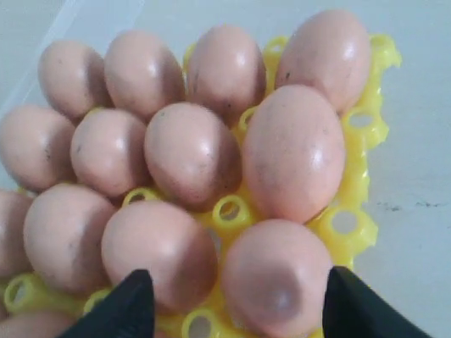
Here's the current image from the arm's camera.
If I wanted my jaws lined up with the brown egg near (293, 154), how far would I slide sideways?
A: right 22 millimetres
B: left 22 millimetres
A
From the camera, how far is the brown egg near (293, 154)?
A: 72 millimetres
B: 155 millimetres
B
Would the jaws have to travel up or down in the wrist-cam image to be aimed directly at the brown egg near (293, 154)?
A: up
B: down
A
